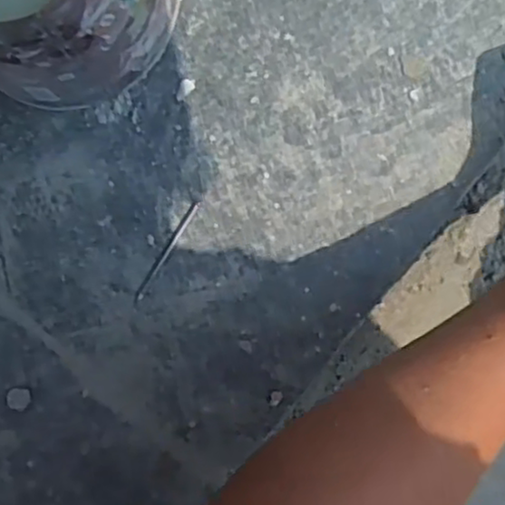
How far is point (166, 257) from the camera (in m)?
0.437
